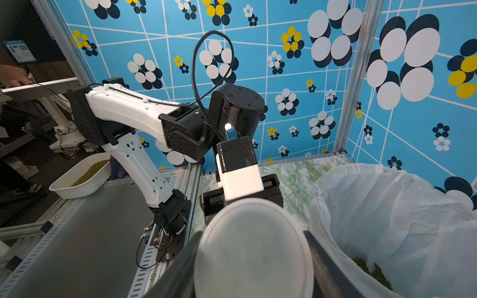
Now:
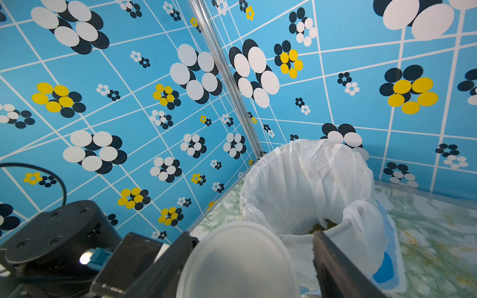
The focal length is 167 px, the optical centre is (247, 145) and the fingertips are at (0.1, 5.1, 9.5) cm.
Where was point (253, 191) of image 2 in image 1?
[329, 188]
